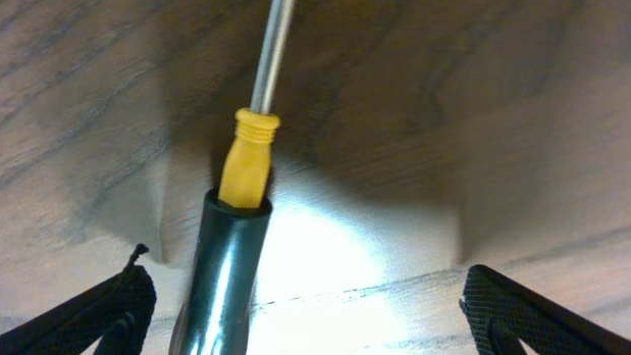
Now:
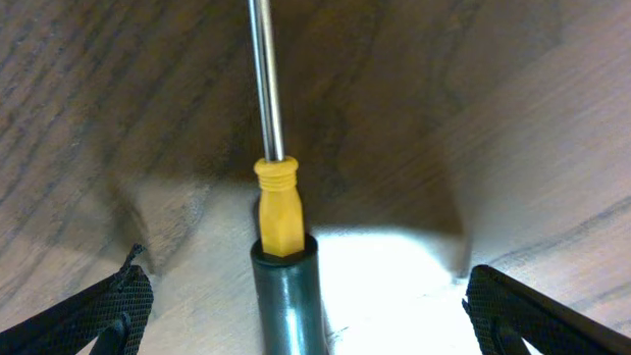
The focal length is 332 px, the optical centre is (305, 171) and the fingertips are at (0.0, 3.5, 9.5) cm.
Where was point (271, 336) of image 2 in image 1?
[199, 285]
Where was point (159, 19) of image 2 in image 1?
out of view
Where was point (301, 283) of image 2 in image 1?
[247, 238]
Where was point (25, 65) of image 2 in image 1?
out of view
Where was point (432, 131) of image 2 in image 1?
[411, 136]
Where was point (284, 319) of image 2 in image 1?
[218, 270]
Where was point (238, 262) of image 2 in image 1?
[187, 207]
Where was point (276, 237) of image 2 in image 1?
[236, 187]
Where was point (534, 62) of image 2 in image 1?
[515, 103]
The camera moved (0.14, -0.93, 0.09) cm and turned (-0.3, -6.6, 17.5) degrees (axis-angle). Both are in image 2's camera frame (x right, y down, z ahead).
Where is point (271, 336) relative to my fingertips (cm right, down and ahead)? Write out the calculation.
Match in image 1: (199, 285)
Lens distortion: small
With the camera's turn undone = (199, 285) rotated by (0.3, 6.6, -17.5) degrees = (277, 301)
Disparity in y = 301 - 336 = -35 px
Pixels from centre = 301 - 171 = 130 px
Depth = (focal length * move down - pixels from centre * move ahead) / disparity = (332 * (-0.93) - 130 * 0.09) / (-35) = (-308.76 - 11.7) / (-35) = -320.46 / (-35) = 9.2 cm
Right of the camera = (x - centre x) * depth / focal length = (271 - 305) * 9.2 / 332 = -0.9 cm
Down from the camera = (y - centre y) * depth / focal length = (336 - 171) * 9.2 / 332 = 4.6 cm
From the fingertips = (right, down, depth) - fingertips = (-0.9, 4.6, 9.2) - (0.0, 3.5, 9.5) = (-0.9, 1.1, -0.3) cm
Would the fingertips close on that exact spot? yes
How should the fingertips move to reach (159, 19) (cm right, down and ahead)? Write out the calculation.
Match in image 1: out of view, so can't triangulate
Depth ≈ 7.8 cm
Right of the camera = (x - centre x) * depth / focal length = (159 - 305) * 7.8 / 332 = -3.4 cm
Down from the camera = (y - centre y) * depth / focal length = (19 - 171) * 7.8 / 332 = -3.6 cm
From the fingertips = (right, down, depth) - fingertips = (-3.4, -3.6, 7.8) - (0.0, 3.5, 9.5) = (-3.4, -7.1, -1.7) cm
Would the fingertips close on that exact spot? no
